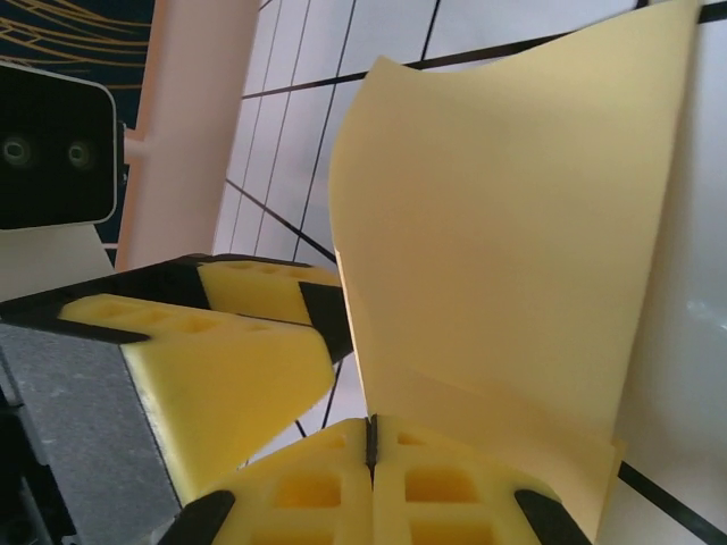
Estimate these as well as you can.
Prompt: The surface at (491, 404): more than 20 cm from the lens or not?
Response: no

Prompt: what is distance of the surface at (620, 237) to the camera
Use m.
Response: 0.105 m

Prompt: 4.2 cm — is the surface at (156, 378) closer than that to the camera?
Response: no

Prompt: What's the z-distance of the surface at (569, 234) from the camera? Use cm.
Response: 11.5 cm

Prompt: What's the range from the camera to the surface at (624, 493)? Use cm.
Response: 9.9 cm

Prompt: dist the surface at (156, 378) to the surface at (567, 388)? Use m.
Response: 0.094 m

